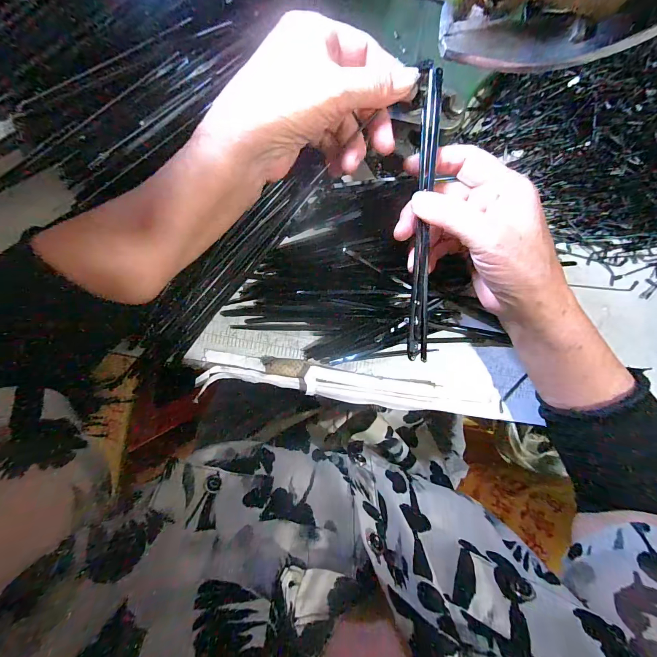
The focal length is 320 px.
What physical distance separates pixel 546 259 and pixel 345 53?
169 millimetres

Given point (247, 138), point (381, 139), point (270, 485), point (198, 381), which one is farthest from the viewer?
point (198, 381)

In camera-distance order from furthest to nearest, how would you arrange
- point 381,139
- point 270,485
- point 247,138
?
point 270,485 > point 381,139 > point 247,138

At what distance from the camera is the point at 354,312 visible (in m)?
0.267

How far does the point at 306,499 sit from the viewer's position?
221mm

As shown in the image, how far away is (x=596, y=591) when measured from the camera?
0.204m

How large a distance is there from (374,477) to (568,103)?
1.092 ft

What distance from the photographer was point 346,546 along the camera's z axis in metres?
0.202

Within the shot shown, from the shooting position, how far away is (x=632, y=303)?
0.293m

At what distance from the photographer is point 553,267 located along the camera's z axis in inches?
7.76

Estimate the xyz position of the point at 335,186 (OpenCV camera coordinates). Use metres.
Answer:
(0.006, -0.112, 0.256)

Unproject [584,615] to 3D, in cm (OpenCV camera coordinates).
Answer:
(14.6, 16.4, 18.5)

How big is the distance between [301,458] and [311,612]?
0.315 feet

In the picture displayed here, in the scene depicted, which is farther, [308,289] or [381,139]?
[308,289]

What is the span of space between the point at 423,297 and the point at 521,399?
0.144 metres

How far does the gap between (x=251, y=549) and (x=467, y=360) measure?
0.214 metres

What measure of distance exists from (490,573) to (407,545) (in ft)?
0.177

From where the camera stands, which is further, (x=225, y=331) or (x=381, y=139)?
(x=225, y=331)

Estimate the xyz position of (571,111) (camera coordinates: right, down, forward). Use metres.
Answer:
(0.194, -0.173, 0.259)

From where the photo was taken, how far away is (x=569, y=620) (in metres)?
0.184

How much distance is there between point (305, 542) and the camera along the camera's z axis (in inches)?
7.77

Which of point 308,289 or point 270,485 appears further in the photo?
point 308,289

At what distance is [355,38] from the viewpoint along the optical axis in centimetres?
18.6
